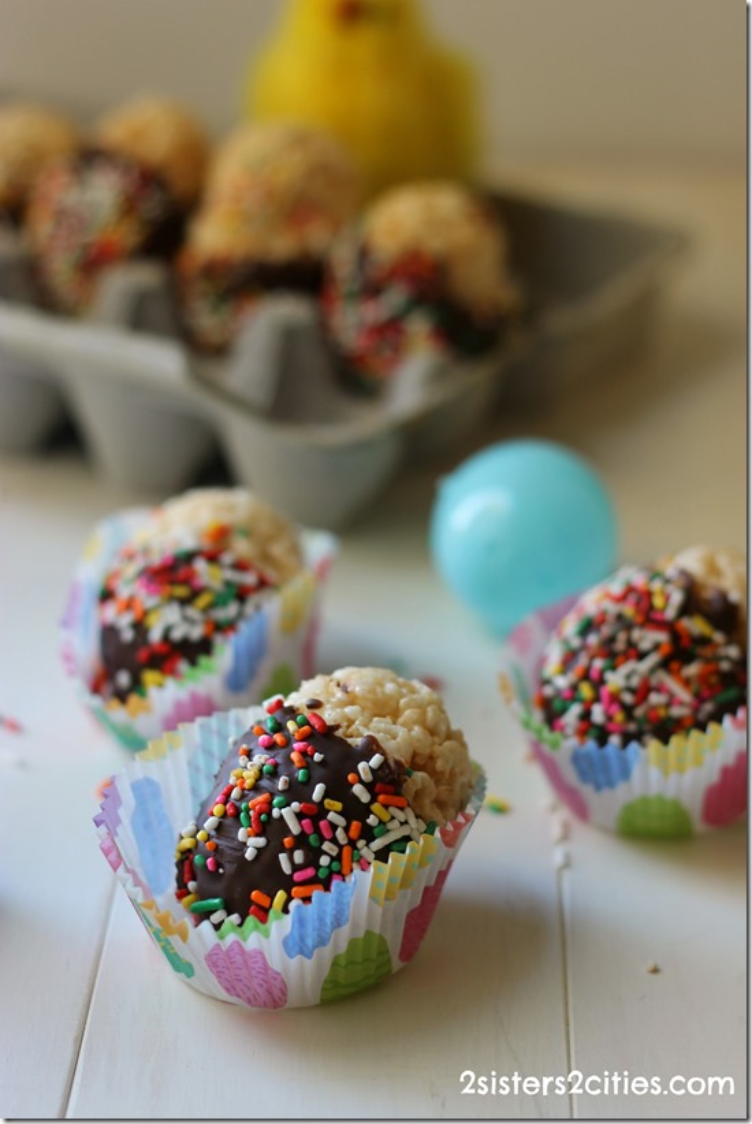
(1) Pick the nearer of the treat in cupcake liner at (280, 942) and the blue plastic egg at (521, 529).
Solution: The treat in cupcake liner
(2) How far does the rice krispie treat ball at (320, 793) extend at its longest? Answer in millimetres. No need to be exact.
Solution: About 60 mm
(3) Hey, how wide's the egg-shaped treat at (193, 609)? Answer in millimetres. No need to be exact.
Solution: About 48 mm
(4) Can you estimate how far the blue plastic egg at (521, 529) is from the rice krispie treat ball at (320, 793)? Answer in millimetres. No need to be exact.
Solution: About 131 mm
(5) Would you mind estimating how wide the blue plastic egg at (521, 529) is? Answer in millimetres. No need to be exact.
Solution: About 43 mm
